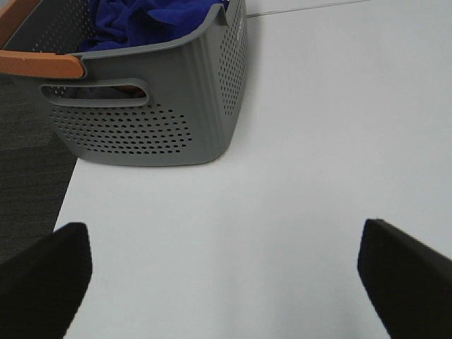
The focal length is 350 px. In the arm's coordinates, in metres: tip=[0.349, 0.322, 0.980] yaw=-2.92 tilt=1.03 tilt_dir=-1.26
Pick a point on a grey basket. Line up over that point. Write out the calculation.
Grey basket: at (176, 106)
Spot straight below the gripper: below the picture
Gap right in the picture ≈ -0.070 m
Gap up in the picture ≈ 0.226 m
Picture right, in the arm's axes = (cos(yaw), sin(yaw)) = (cos(-2.92), sin(-2.92)) = (-0.976, -0.220)
Picture up, in the arm's axes = (-sin(yaw), cos(yaw)) = (0.220, -0.976)
Move = gap right × picture right + gap up × picture up = -0.070 × (-0.976, -0.220) + 0.226 × (0.220, -0.976) = (0.118, -0.205) m
New position = tip + move = (0.349, 0.322) + (0.118, -0.205) = (0.467, 0.117) m
Length of the move = √(0.118² + (-0.205)²) = 0.237 m
Already lined up (within 0.02 m)? 0.237 ≥ 0.02, so no
